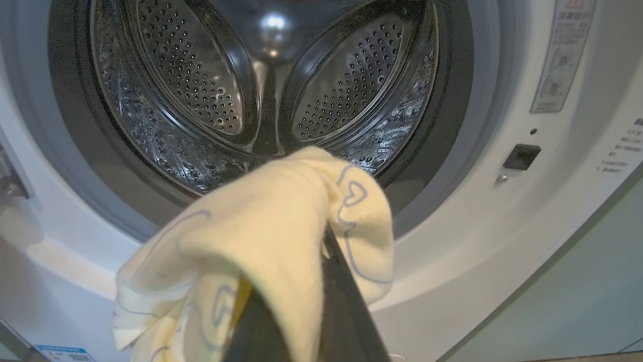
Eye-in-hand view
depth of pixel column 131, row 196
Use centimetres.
Somewhere near 24.8 centimetres.
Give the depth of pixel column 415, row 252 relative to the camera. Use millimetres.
About 305 millimetres from the camera.
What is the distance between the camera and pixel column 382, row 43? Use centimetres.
Looks like 51.9 centimetres.
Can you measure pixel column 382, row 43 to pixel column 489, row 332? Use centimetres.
Estimated: 49.4 centimetres.
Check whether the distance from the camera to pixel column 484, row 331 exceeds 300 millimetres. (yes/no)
yes
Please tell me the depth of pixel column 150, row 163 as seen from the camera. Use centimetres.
Roughly 29.9 centimetres.
